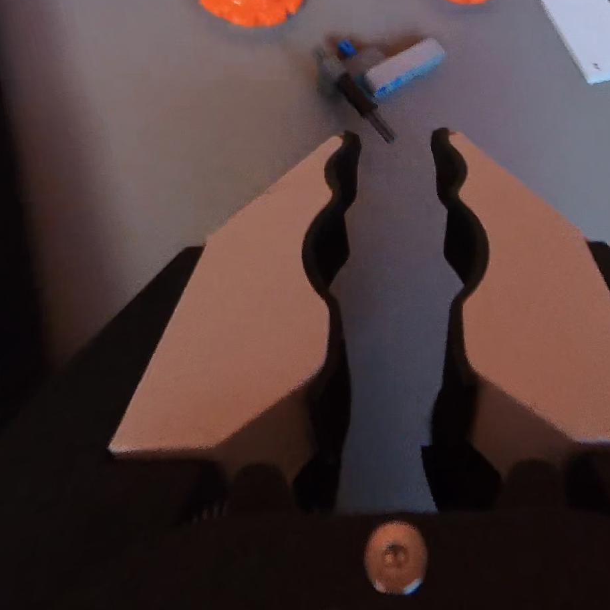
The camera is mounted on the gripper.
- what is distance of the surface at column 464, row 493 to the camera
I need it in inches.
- Seen from the camera, the surface at column 464, row 493 lies at a depth of 6.4 in.
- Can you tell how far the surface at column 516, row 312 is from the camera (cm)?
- In camera coordinates, the surface at column 516, row 312 has a depth of 7.9 cm.
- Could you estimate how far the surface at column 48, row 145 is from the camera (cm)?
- The surface at column 48, row 145 has a depth from the camera of 16.5 cm.
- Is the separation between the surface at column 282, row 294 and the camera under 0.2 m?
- Yes
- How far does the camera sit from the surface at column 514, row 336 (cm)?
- The surface at column 514, row 336 appears at a camera distance of 7.6 cm.
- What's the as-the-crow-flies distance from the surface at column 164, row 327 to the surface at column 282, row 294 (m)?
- Measured in 3D, the distance from the surface at column 164, row 327 to the surface at column 282, row 294 is 0.017 m.
